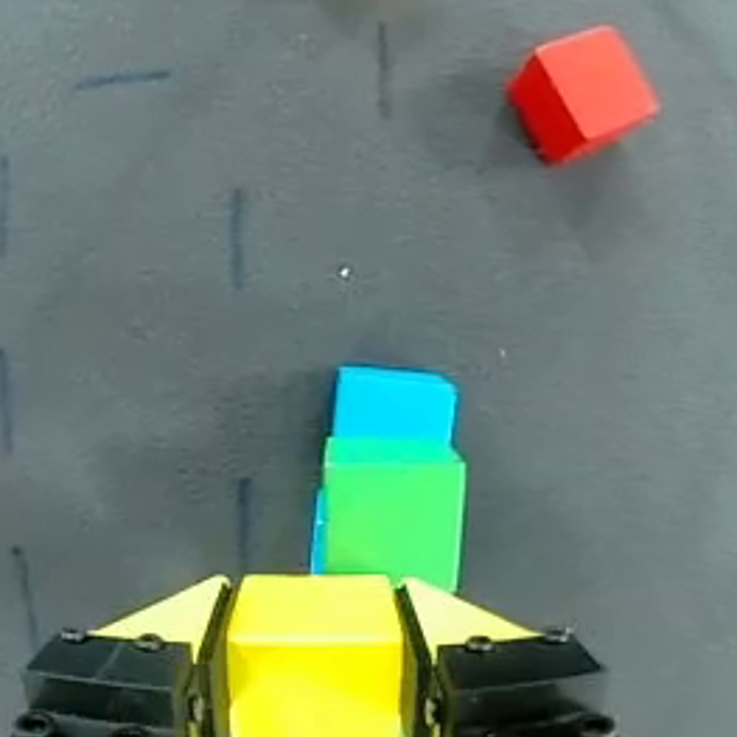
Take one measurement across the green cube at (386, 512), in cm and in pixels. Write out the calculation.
Physical size ≈ 2.8 cm
Opposite edges: (329, 510), (460, 516)
Apparent size = √((460 - 329)² + (516 - 510)²) = 131 px
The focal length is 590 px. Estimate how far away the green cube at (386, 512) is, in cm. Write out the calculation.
Distance = focal length × physical size / apparent size = 590 × 2.8 / 131 = 12.6 cm
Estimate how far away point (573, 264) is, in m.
0.172
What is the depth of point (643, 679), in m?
0.179
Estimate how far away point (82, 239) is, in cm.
17.8
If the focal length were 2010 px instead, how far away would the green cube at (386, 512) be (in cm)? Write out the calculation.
Distance = focal length × physical size / apparent size = 2010 × 2.8 / 131 = 43.0 cm
